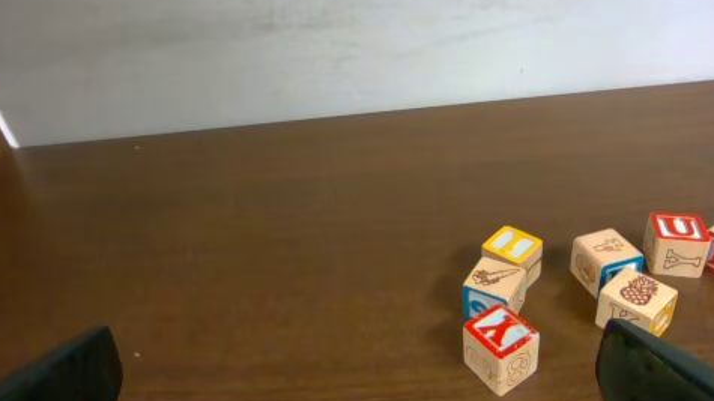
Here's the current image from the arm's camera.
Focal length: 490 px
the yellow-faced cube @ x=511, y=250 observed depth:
324 millimetres
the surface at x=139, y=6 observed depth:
576 millimetres
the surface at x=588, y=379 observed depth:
273 millimetres
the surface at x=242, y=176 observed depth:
533 millimetres
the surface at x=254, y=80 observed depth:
618 millimetres
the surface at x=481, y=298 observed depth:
301 millimetres
